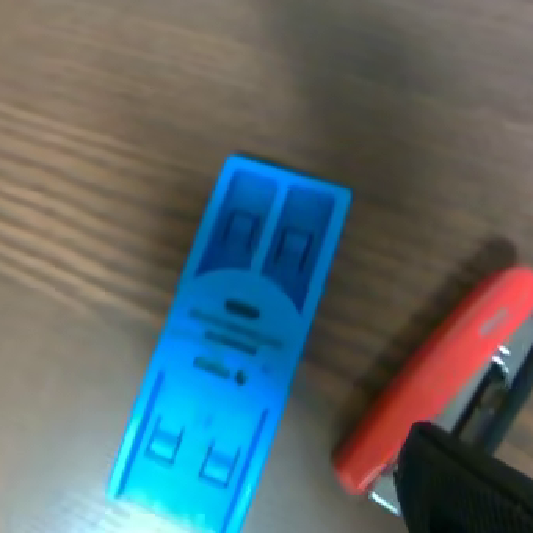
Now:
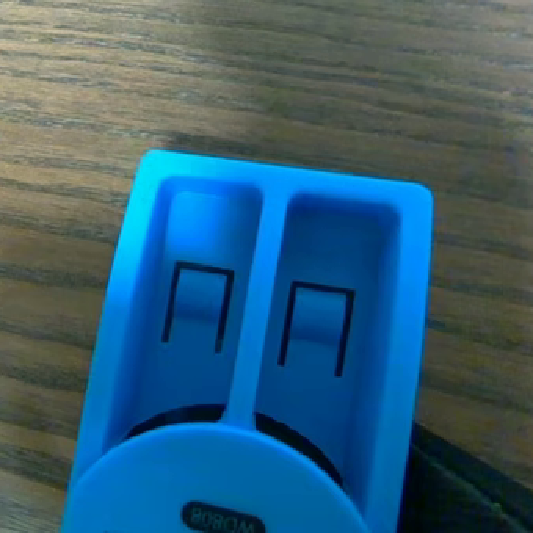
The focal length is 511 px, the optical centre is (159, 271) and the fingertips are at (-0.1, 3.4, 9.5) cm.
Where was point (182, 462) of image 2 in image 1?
[226, 284]
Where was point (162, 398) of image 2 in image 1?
[219, 265]
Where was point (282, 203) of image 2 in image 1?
[285, 190]
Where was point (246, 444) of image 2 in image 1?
[253, 278]
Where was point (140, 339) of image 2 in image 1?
[211, 246]
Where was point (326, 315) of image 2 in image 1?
[298, 245]
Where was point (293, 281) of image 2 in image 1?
[286, 226]
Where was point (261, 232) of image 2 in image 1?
[274, 203]
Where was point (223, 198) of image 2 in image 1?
[260, 182]
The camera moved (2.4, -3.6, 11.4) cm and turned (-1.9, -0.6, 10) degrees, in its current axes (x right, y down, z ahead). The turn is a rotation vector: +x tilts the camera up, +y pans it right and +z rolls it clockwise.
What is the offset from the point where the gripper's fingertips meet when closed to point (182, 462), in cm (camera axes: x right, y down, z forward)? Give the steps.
Match in image 1: (226, 284)
Lens distortion: small
With the camera's turn undone = (226, 284) rotated by (1.9, 0.6, -10) degrees = (231, 255)
Shift in y = 255 - 462 = -207 px
Pixels from centre = 255 - 271 = -16 px
Depth = (focal length * move down - pixels from centre * move ahead) / shift = (511 * (-3.6) - (-16) * 11.4) / (-207) = (-1839.6 - (-182.4)) / (-207) = -1657.2 / (-207) = 8.0 cm
Right of the camera = (x - centre x) * depth / focal length = (182 - 159) * 8.0 / 511 = 0.4 cm
Down from the camera = (y - centre y) * depth / focal length = (462 - 271) * 8.0 / 511 = 3.0 cm
Offset = (right, down, depth) - fingertips = (0.4, 3.0, 8.0) - (-0.1, 3.4, 9.5) = (0.5, -0.4, -1.5) cm
Between the fingers? yes
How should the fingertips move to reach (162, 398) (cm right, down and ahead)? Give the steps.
Match in image 1: (219, 265)
Lens distortion: small
With the camera's turn undone = (219, 265) rotated by (1.9, 0.6, -10) degrees = (221, 237)
Shift in y = 237 - 398 = -161 px
Pixels from centre = 237 - 271 = -34 px
Depth = (focal length * move down - pixels from centre * move ahead) / shift = (511 * (-3.6) - (-34) * 11.4) / (-161) = (-1839.6 - (-387.6)) / (-161) = -1452 / (-161) = 9.0 cm
Right of the camera = (x - centre x) * depth / focal length = (162 - 159) * 9.0 / 511 = 0.1 cm
Down from the camera = (y - centre y) * depth / focal length = (398 - 271) * 9.0 / 511 = 2.2 cm
Offset = (right, down, depth) - fingertips = (0.1, 2.2, 9.0) - (-0.1, 3.4, 9.5) = (0.2, -1.2, -0.5) cm
Between the fingers? maybe
